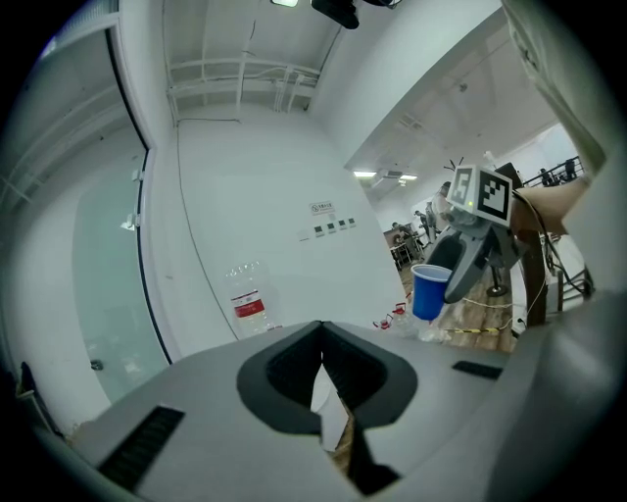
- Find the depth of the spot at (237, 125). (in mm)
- It's roughly 1148 mm from the lens.
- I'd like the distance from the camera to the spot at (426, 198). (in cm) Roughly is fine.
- It's roughly 499 cm from the lens.
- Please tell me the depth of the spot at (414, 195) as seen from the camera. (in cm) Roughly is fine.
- Its depth is about 515 cm.
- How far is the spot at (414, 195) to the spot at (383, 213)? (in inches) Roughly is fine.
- roughly 81 in
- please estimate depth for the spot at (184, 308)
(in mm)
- Its depth is about 711 mm.
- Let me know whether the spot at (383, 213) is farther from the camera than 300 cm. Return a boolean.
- true
